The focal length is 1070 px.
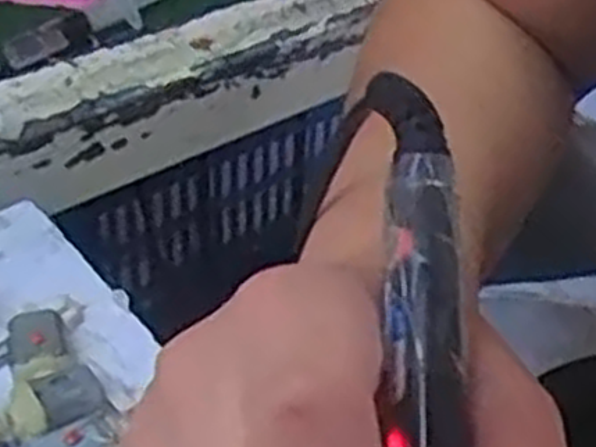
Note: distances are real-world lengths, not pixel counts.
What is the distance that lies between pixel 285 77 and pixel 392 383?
335 millimetres

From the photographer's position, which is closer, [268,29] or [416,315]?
[416,315]

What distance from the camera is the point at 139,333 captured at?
1.225 ft

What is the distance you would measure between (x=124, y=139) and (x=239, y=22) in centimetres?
8.8

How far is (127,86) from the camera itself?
469 millimetres

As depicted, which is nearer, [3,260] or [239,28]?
[3,260]

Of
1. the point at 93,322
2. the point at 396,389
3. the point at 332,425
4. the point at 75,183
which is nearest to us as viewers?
the point at 332,425

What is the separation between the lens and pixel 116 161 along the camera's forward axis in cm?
47.8

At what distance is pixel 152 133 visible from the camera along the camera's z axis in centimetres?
48.3

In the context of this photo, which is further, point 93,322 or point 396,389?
point 93,322

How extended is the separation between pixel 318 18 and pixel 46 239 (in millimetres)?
191

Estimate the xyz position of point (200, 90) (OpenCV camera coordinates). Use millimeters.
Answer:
(-45, -61, 489)

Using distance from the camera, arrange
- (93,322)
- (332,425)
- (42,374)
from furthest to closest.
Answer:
(93,322)
(42,374)
(332,425)

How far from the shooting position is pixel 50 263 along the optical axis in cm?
39.8

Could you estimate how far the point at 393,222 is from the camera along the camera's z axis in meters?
0.213

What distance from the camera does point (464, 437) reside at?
0.199 m

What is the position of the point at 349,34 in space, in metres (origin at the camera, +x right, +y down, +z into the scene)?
(0.026, -0.095, 0.532)

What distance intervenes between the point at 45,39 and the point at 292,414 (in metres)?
0.370

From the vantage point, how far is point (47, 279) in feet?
1.281

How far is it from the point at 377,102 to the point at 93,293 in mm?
176

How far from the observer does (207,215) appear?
1.042 meters

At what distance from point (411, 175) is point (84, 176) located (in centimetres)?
28.1

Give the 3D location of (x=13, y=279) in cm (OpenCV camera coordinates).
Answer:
(-10.3, 2.0, 39.1)
